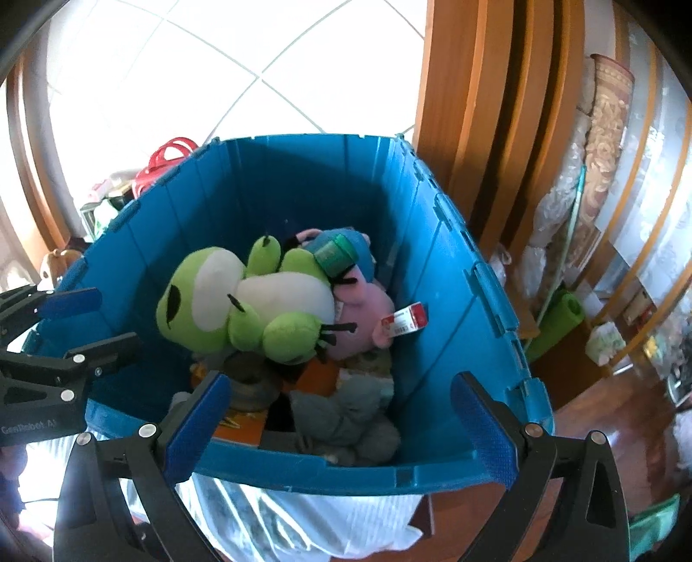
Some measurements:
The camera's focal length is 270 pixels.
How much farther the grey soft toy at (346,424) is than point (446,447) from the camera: 82 mm.
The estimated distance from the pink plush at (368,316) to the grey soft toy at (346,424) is 133 mm.
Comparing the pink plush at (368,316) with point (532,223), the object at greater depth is point (532,223).
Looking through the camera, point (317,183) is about 549 mm away.
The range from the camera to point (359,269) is 331 mm.
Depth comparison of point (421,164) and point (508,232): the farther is point (508,232).
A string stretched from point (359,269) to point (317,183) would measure 316 mm.
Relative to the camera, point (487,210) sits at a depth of 720 mm.
